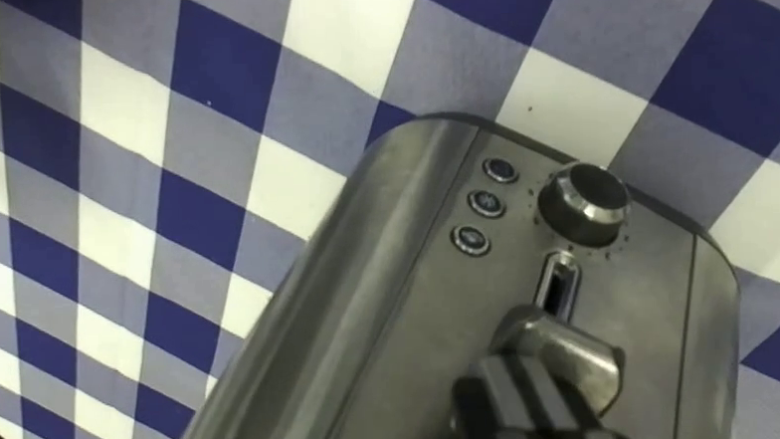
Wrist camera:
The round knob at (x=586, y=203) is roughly 3cm across.
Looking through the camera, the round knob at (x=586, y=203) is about 22cm away.
